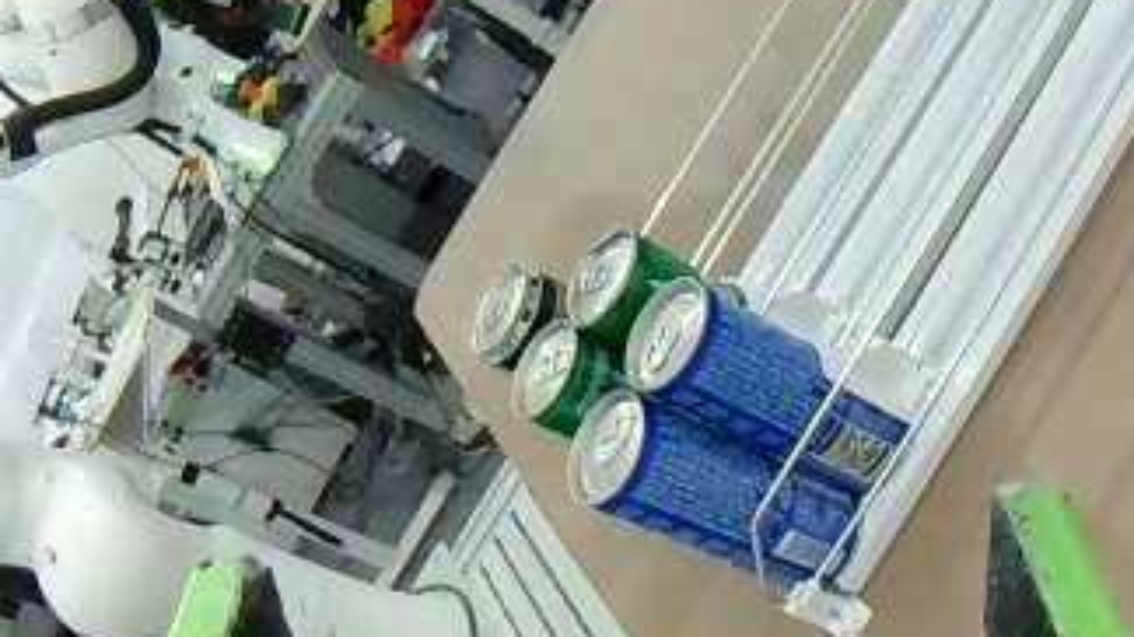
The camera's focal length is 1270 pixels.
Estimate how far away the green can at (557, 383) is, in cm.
61.6
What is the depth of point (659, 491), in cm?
51.7
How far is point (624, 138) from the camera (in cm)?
98.6
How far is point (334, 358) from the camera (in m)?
2.800
